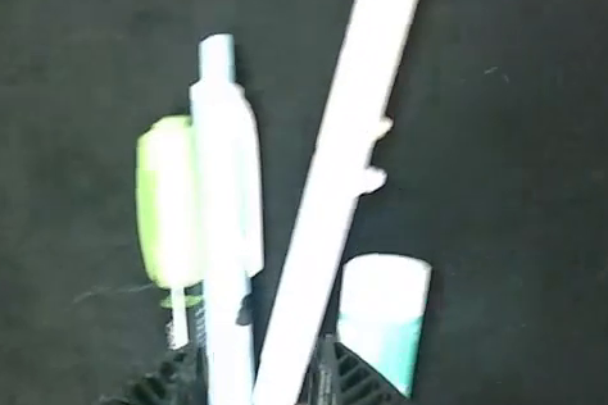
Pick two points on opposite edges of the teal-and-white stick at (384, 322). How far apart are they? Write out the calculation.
True size ≈ 2.1 cm
Opposite edges: (339, 315), (420, 328)
Size in pixels = √((420 - 339)² + (328 - 315)²) = 82 px
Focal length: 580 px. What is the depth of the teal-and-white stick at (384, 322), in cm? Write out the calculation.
Depth = focal length · true size / size in pixels = 580 · 2.1 / 82 = 14.9 cm
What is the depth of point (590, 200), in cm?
15.3
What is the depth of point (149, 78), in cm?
15.0
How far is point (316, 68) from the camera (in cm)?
14.7
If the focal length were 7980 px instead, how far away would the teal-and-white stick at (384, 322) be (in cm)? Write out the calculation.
Depth = focal length · true size / size in pixels = 7980 · 2.1 / 82 = 204.4 cm
